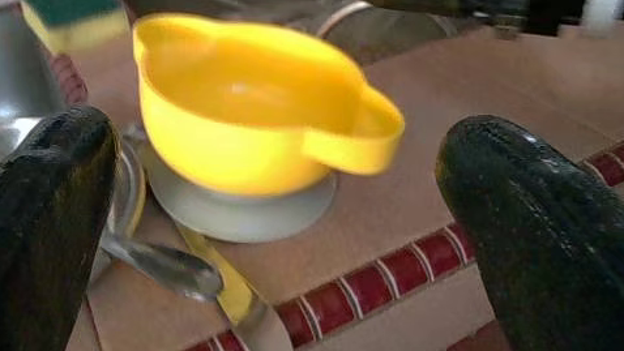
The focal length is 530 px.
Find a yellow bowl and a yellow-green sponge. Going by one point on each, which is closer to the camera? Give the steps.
Yellow bowl: pixel (256, 108), depth ≈ 27.9 cm
Yellow-green sponge: pixel (73, 17), depth ≈ 43.1 cm
Compare the depths: 27.9 < 43.1
Closer to the camera: yellow bowl
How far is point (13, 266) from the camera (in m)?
0.06
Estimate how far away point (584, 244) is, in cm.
6.4
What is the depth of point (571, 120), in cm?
30.5
